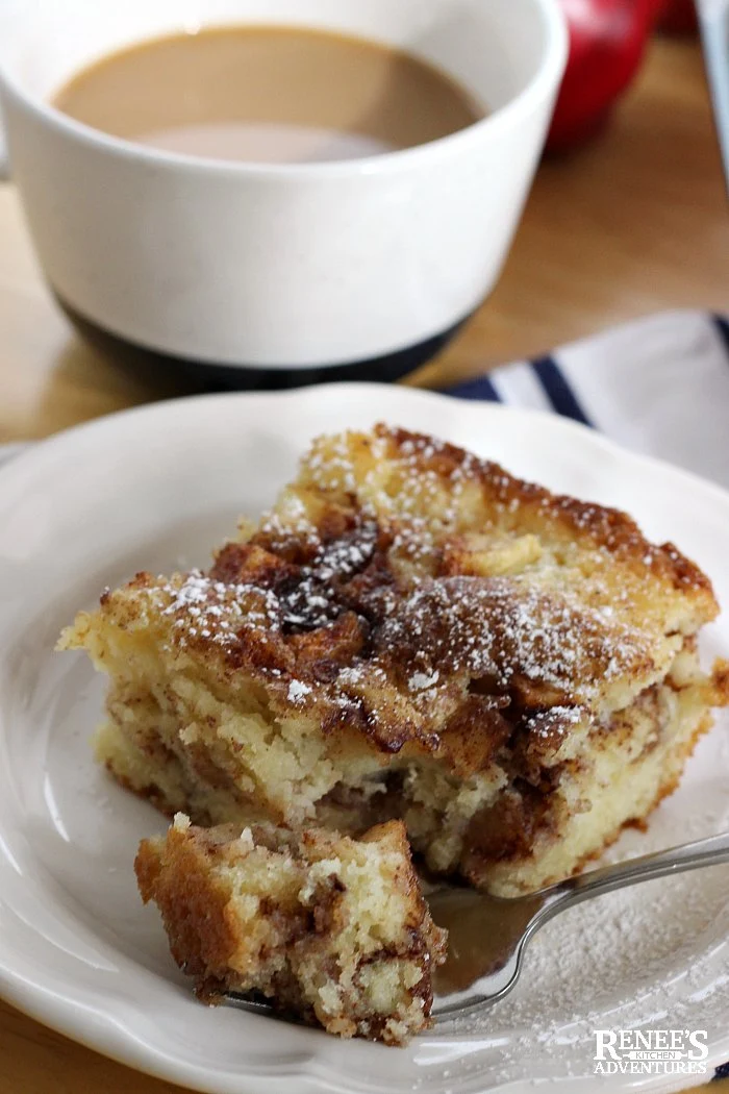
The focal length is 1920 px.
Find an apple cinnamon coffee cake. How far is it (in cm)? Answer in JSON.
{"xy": [301, 921], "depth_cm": 25.6}
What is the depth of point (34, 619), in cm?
31.2
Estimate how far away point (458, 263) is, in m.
0.349
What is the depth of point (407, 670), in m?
0.280
